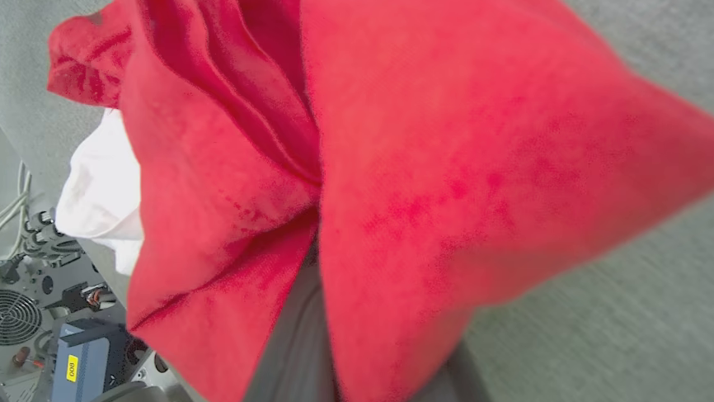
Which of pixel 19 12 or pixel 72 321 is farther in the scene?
pixel 72 321

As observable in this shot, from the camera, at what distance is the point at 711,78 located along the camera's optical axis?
0.361 feet

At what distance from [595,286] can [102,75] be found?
0.191 meters

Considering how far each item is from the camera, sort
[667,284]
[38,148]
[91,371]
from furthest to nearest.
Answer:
[91,371] → [38,148] → [667,284]

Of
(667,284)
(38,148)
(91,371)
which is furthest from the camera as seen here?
(91,371)

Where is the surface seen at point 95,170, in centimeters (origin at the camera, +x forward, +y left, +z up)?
(17.2, 11.3, 1.3)

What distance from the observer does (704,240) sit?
0.363ft

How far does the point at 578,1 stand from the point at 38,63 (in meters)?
0.287

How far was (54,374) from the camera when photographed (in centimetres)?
56.2

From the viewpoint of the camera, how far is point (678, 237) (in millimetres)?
113

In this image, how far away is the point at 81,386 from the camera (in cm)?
53.7

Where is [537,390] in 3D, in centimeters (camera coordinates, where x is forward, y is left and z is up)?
(12.9, -5.7, -6.0)

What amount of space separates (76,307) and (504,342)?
2.160 feet

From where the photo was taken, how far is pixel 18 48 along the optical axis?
0.802 ft

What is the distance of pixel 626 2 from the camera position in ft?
0.386

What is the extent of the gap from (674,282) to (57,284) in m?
0.694

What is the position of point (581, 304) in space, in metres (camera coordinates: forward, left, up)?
(0.123, -0.068, -0.031)

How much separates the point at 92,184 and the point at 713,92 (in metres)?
0.226

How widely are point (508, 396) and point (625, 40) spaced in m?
0.118

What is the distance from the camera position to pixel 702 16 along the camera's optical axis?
0.111 m

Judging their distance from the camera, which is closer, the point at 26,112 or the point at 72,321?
the point at 26,112

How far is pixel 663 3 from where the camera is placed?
11.4 centimetres

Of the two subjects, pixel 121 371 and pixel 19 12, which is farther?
pixel 121 371
